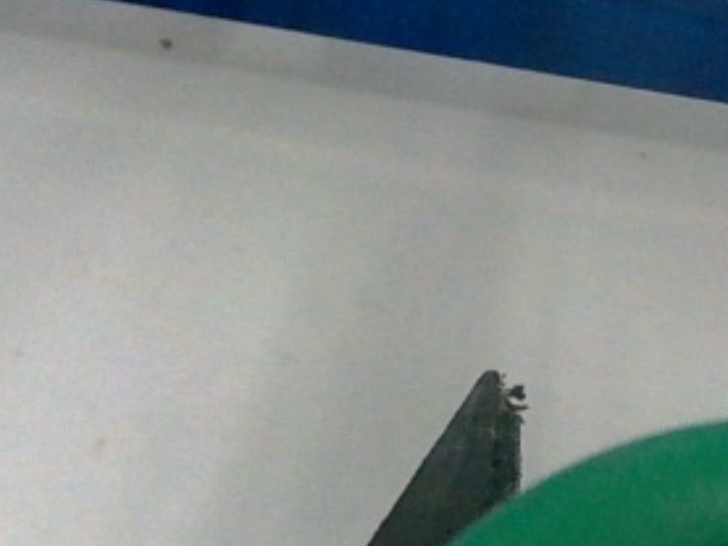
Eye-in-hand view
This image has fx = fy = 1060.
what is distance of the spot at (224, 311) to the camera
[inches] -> 14.2
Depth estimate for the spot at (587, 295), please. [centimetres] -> 36.5
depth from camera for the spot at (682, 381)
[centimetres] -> 34.0
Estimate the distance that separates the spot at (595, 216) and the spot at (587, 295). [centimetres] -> 4.1
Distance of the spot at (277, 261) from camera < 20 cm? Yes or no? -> no
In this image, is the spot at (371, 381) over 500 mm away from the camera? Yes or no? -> no
